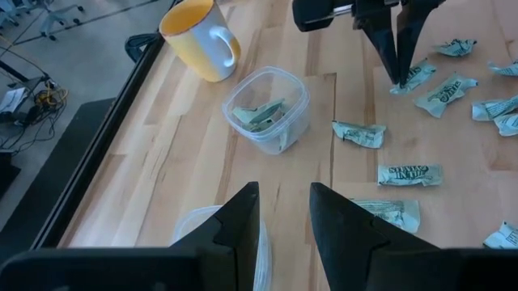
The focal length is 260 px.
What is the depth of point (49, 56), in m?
3.23
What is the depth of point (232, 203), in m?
0.09
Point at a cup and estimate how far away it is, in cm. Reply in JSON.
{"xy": [195, 31], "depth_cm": 32.9}
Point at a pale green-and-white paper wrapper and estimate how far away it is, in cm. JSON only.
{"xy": [423, 69], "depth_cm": 29.3}
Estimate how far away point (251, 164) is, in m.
0.31
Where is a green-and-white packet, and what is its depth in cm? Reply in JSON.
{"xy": [434, 101], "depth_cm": 26.3}
